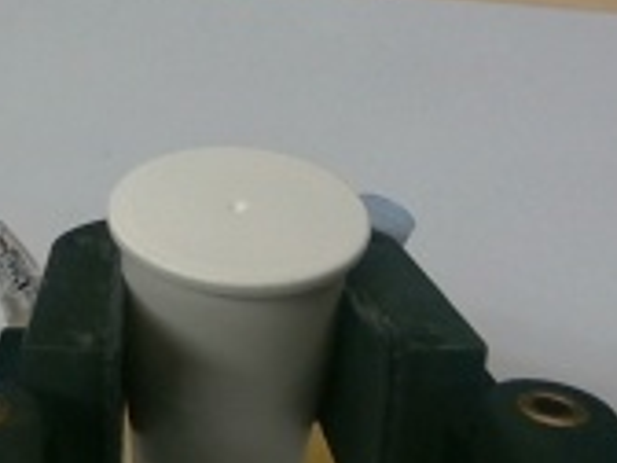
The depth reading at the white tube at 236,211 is 9 centimetres.
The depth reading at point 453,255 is 27 centimetres.
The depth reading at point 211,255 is 9 centimetres.
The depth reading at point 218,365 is 9 centimetres.
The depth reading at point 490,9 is 33 centimetres.
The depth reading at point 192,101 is 32 centimetres.
